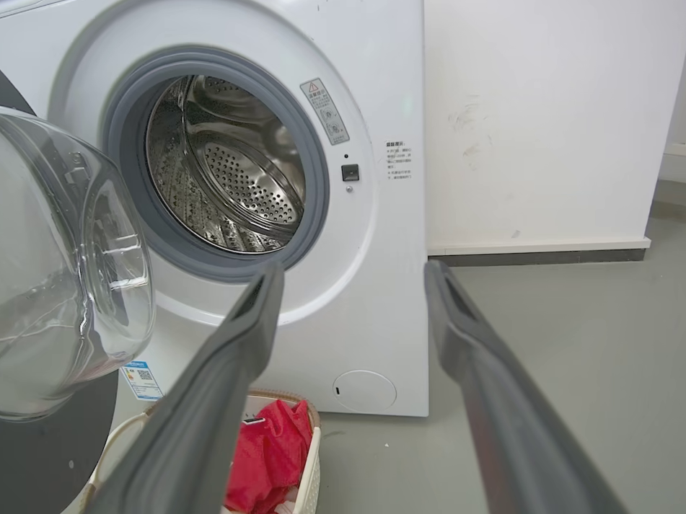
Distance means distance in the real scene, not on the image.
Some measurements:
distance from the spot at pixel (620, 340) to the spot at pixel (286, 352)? Roughly 74.3 centimetres
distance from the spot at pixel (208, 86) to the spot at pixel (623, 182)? Roughly 110.3 centimetres
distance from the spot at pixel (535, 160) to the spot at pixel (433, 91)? Roughly 34.1 centimetres
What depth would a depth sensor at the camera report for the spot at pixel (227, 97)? Roughly 81.4 centimetres
